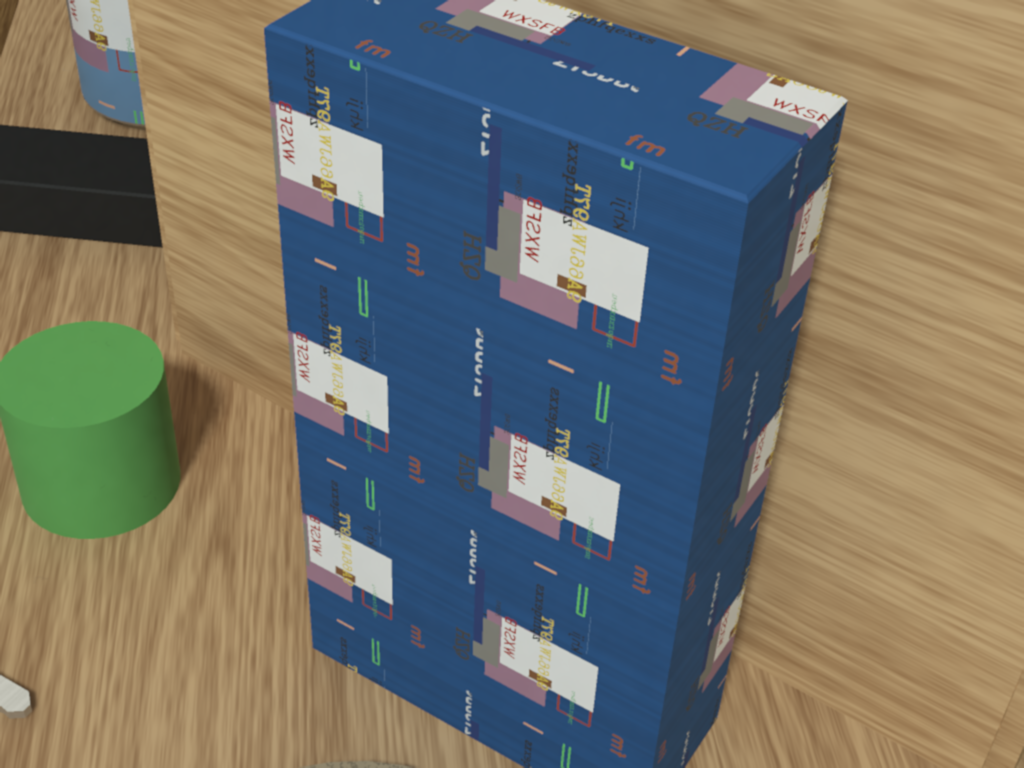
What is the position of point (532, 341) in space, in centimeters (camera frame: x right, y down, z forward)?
(0.4, -0.8, 26.2)

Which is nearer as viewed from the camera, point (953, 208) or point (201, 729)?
point (953, 208)

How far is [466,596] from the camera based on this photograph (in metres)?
0.317

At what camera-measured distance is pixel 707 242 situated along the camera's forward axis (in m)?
0.228

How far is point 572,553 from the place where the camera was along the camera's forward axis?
11.37 inches

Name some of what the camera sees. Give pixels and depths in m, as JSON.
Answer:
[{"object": "box", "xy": [537, 357], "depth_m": 0.264}]

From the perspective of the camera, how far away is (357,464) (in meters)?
0.313

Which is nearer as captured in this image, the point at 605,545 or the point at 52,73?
the point at 605,545

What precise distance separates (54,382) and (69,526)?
40 mm

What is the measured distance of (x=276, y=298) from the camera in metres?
0.409

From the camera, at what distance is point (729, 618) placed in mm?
323

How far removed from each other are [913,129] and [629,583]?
0.329 feet

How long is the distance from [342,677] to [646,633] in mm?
102

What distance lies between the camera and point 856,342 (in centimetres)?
29.6

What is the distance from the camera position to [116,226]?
19.33 inches

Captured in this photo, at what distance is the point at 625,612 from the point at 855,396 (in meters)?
0.066

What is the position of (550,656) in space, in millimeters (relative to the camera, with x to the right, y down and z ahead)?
(8, 58, 312)

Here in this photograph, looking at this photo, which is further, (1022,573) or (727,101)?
(1022,573)
